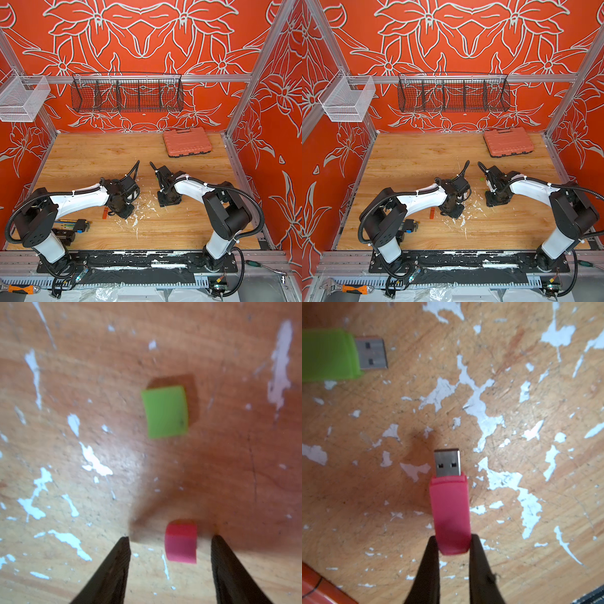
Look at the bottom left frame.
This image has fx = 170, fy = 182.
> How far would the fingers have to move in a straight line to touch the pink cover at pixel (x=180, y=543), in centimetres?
0.9 centimetres
